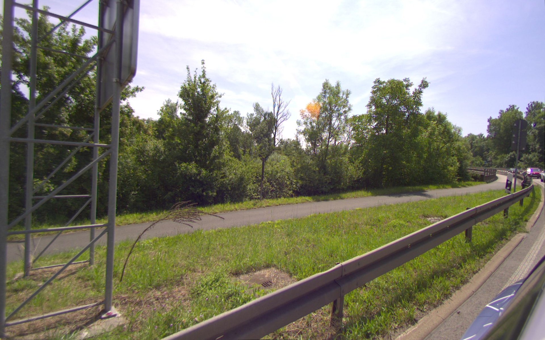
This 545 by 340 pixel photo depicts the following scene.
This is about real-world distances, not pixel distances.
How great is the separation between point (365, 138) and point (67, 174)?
15.9 meters

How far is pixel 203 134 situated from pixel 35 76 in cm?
875

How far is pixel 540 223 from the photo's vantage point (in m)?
7.98

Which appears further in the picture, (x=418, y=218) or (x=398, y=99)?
(x=398, y=99)

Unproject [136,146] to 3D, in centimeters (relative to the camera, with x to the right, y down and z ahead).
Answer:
(-534, -80, 1138)

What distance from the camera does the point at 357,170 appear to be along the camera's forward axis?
16102 mm

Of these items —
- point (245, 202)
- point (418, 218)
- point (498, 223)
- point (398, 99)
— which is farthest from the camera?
point (398, 99)

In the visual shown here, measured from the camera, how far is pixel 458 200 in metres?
11.7

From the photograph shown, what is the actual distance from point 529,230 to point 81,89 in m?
13.2

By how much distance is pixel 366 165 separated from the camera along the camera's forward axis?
59.4 ft

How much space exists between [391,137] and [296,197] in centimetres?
742

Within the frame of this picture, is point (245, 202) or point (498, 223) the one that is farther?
point (245, 202)

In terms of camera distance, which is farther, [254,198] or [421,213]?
[254,198]

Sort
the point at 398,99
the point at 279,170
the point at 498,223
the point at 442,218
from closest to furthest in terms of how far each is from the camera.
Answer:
the point at 498,223, the point at 442,218, the point at 279,170, the point at 398,99

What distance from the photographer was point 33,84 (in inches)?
146

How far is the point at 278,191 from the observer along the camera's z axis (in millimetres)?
13563

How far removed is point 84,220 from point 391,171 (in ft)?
52.8

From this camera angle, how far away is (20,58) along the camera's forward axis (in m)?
2.13

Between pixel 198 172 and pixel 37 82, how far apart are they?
7432 mm

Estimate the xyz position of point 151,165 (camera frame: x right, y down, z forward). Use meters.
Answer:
(-4.40, -0.06, 10.56)

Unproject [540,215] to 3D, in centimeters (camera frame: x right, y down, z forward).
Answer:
(863, 150, 894)

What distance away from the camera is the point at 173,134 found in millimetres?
12690

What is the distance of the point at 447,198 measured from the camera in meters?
12.4
